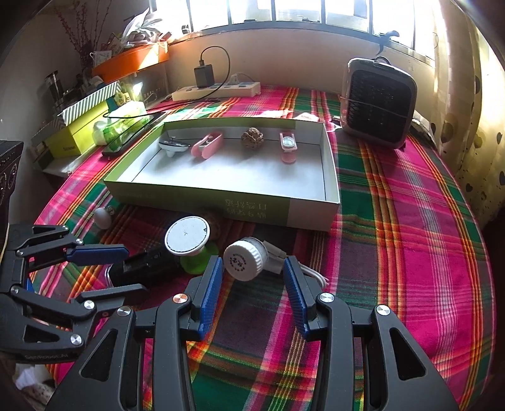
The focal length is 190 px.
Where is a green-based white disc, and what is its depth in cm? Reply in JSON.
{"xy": [188, 237], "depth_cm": 12.6}
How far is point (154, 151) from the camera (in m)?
0.26
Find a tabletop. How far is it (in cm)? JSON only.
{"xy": [410, 221], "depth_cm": 15.5}
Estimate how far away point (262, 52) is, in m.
0.43
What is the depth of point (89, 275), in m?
0.14
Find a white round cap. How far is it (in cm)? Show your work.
Position in the image: (244, 259)
Opposite edges: (229, 273), (261, 242)
Span in the image = √((261 − 229)² + (273 − 242)²) = 45 px
Actual span ≈ 3.1 cm
Depth = focal length × actual span / span in the image = 190 × 3.1 / 45 = 13.1 cm
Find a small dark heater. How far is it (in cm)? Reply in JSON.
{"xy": [379, 101], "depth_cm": 19.7}
